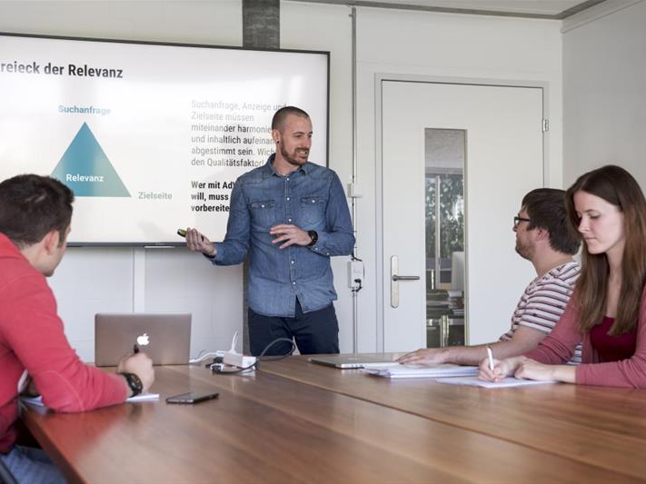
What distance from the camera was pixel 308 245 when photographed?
3.71 meters

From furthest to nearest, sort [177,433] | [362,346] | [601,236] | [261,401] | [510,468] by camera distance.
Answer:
[362,346] > [601,236] > [261,401] > [177,433] > [510,468]

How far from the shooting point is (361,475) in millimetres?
1186

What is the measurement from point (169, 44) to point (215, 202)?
87cm

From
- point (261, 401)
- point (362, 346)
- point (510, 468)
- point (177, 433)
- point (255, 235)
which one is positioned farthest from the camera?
point (362, 346)

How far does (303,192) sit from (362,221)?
3.34 ft

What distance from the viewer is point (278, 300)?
12.3 ft

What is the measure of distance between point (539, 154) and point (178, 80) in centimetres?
229

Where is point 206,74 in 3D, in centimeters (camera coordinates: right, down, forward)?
(-62, -90, 445)

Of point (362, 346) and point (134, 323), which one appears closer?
point (134, 323)

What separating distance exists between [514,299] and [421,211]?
82cm

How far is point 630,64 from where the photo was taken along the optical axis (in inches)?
184

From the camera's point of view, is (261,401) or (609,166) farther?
(609,166)

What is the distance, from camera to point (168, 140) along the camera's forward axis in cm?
440

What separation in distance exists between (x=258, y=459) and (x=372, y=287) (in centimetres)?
360

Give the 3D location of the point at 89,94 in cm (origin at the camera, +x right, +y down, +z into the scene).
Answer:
(-121, -76, 429)

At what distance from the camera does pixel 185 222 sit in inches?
173

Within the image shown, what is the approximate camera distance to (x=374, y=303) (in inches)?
193

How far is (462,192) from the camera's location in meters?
5.08

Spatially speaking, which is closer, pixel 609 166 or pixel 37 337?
pixel 37 337

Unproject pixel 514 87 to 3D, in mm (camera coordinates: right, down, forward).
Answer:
(1193, -961, 5185)

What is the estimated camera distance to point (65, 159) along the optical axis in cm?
424

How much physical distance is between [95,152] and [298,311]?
4.69ft
